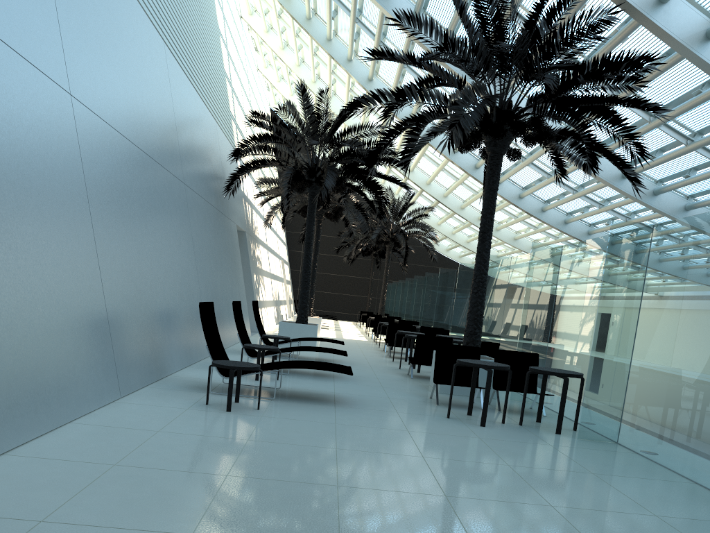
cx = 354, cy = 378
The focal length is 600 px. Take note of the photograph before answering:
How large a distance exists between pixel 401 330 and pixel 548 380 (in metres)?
7.06

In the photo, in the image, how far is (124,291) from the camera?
7.38 meters

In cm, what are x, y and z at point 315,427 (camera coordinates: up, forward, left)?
(-51, 647, 43)

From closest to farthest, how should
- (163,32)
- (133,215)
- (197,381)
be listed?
1. (133,215)
2. (197,381)
3. (163,32)

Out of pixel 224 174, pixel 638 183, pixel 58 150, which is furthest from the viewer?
pixel 224 174

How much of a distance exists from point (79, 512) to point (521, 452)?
4413mm

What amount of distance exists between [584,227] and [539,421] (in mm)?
15976

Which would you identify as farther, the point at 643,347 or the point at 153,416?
the point at 643,347

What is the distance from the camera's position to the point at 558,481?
5.35m

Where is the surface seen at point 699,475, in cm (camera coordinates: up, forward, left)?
(-92, 579, -330)

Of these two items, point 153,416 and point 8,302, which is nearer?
point 8,302

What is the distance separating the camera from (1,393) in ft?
14.6

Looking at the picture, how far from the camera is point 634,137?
990 centimetres

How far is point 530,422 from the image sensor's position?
8287 mm

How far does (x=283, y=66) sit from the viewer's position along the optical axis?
96.8 ft

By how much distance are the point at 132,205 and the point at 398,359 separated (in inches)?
347

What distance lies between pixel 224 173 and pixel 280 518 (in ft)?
48.1

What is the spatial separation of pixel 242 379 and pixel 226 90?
1322 centimetres

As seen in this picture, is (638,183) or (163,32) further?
(163,32)

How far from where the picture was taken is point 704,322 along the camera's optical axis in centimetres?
597

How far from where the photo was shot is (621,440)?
7352mm

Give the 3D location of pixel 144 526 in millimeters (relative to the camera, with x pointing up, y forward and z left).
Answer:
(-827, 3395, 1182)

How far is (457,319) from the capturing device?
15718 mm
